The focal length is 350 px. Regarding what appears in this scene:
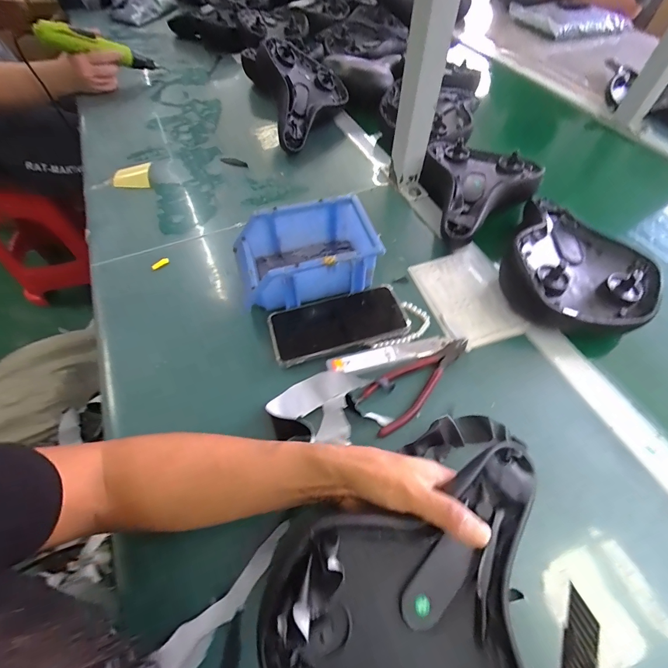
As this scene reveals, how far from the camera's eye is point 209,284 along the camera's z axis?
1.613 feet

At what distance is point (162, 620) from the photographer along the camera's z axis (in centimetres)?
28.1

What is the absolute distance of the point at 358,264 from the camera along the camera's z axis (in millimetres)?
421

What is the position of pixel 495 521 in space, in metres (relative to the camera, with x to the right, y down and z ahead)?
(0.126, 0.146, 0.271)

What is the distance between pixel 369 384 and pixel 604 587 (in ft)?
0.872

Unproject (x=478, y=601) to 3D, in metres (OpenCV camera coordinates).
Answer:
(0.101, 0.188, 0.244)

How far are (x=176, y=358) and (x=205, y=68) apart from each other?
904 mm

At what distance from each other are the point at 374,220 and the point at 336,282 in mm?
273

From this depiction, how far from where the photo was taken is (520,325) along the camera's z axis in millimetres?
452

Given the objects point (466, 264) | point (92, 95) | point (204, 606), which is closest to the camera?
point (204, 606)

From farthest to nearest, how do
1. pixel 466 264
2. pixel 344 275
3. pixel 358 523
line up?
pixel 466 264 > pixel 344 275 > pixel 358 523

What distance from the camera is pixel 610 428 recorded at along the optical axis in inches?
14.68

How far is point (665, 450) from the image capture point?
359mm

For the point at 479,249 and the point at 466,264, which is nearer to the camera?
the point at 466,264

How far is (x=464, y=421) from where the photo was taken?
37.1 cm

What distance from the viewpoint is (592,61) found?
1.165 m

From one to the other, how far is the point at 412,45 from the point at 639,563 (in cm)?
63.7

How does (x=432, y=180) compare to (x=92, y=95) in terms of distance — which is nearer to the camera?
(x=432, y=180)

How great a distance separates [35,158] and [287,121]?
0.831 metres

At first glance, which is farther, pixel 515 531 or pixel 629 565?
pixel 629 565

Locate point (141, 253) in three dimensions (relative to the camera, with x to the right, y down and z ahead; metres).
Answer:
(-0.290, -0.122, 0.525)

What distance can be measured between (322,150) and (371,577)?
695mm

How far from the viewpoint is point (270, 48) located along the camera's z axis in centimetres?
68.5
